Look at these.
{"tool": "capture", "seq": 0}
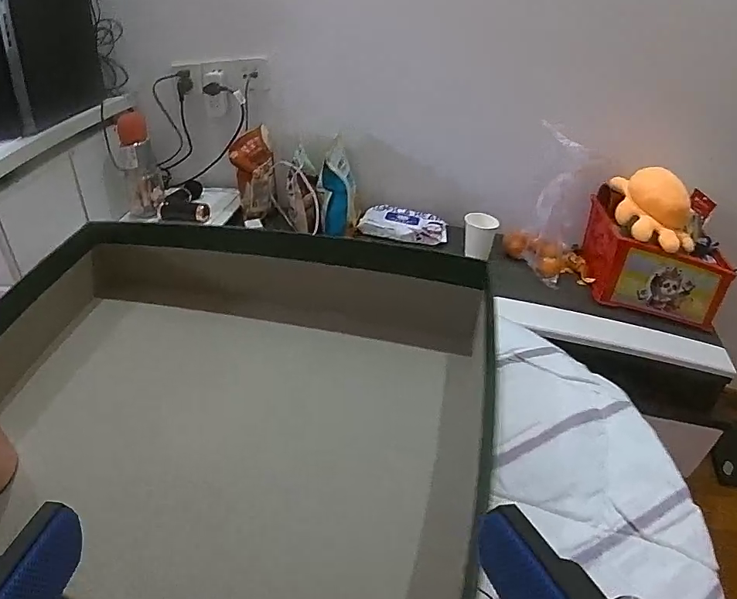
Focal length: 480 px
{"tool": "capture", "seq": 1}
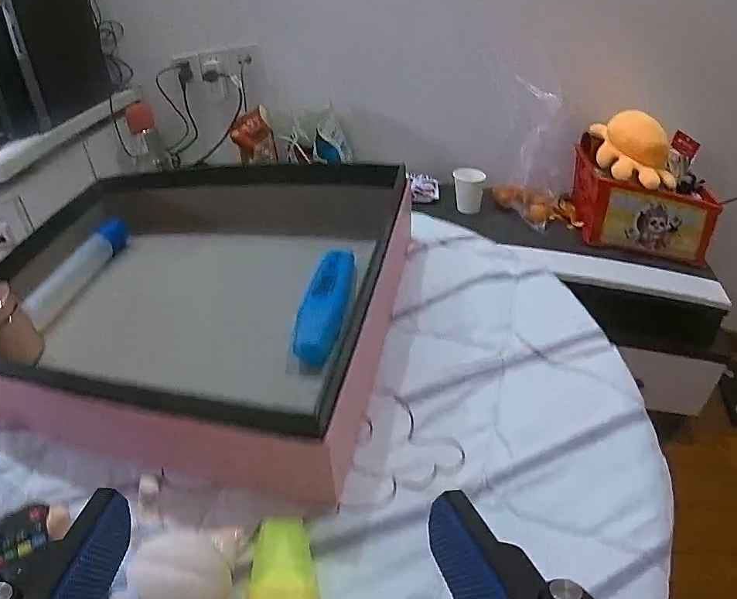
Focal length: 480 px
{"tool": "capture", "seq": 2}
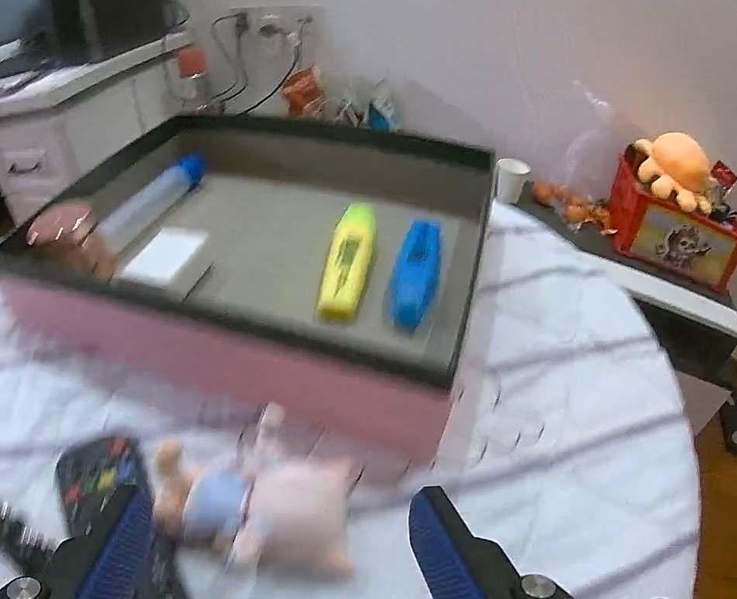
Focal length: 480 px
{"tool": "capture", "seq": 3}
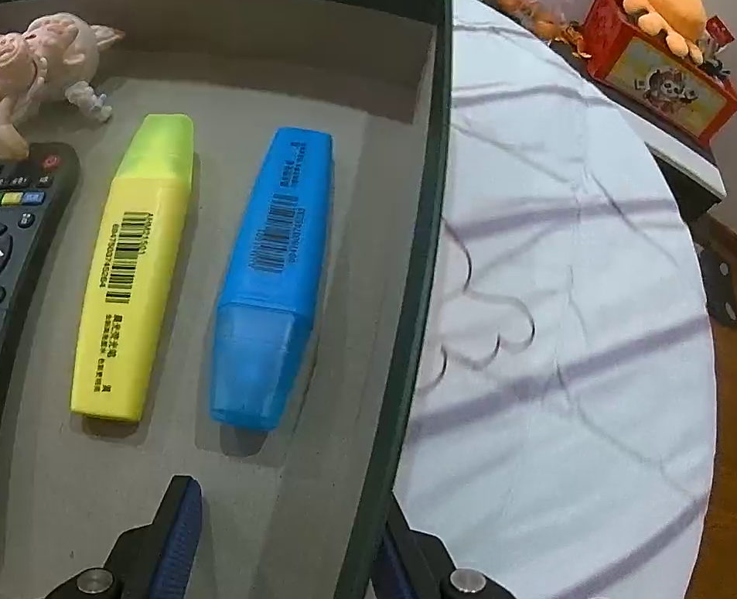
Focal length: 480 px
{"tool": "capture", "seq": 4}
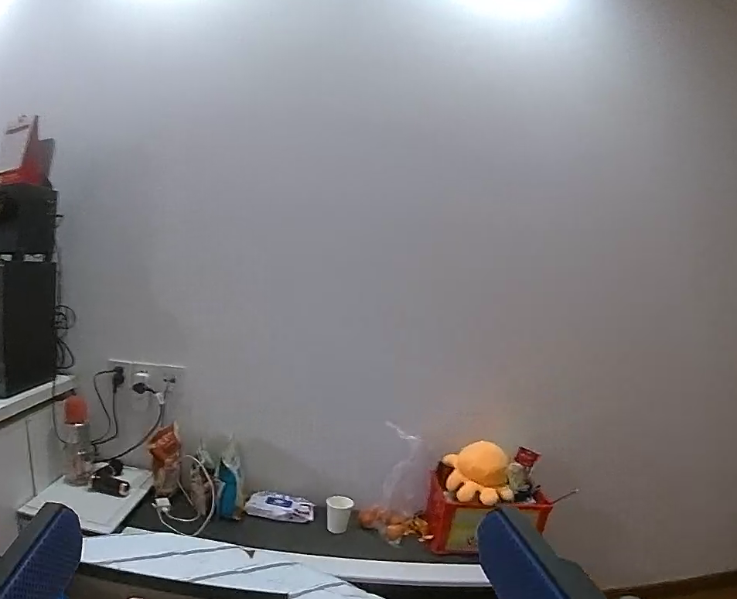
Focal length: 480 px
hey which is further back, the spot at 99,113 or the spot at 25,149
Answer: The spot at 99,113.
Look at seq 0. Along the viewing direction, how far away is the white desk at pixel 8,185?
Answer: 27.4 in.
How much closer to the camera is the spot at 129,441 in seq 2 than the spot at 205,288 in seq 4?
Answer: 43.9 in.
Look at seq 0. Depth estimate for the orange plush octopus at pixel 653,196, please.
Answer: 32.2 in.
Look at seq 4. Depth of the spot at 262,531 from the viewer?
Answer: 44.2 in.
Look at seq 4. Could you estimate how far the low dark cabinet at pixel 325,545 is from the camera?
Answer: 43.4 in.
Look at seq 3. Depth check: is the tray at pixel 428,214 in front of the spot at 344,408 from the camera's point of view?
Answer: Yes.
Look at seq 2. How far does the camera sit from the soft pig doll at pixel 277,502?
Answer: 6.1 in.
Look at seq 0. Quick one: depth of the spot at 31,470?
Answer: 7.5 in.
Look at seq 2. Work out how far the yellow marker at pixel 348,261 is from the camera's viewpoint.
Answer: 11.3 in.
